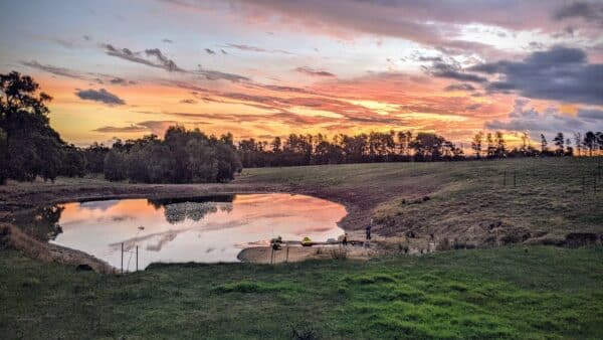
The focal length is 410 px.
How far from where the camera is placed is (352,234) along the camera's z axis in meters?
44.7

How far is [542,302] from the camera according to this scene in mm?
17000

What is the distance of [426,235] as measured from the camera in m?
39.1

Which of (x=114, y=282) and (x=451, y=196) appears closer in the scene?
(x=114, y=282)

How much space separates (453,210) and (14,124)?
68.7 m

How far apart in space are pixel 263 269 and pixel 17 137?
63756mm

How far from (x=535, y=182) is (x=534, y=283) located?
40.6 m

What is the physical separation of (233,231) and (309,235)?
30.3 feet

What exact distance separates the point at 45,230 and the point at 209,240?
786 inches

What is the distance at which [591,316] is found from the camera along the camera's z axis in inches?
606

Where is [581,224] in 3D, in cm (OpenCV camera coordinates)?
(2255, 441, 3325)

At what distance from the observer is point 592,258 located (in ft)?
76.9

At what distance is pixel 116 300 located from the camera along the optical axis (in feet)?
59.9

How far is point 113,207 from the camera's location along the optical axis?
72125 millimetres

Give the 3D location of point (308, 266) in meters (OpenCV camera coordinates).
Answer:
(0.38, 5.56, 23.91)

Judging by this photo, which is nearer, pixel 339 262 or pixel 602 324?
pixel 602 324

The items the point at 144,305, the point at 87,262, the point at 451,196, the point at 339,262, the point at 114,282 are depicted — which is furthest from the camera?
the point at 451,196

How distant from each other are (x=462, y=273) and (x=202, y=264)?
14.9m

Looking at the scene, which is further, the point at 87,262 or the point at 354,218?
the point at 354,218

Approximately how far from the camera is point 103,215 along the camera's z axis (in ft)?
202

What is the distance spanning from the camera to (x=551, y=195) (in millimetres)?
45094

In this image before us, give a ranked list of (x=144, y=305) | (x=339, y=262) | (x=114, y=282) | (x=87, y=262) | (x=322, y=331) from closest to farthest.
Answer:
(x=322, y=331)
(x=144, y=305)
(x=114, y=282)
(x=339, y=262)
(x=87, y=262)

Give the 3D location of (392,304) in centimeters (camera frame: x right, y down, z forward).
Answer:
(378, 557, 1714)
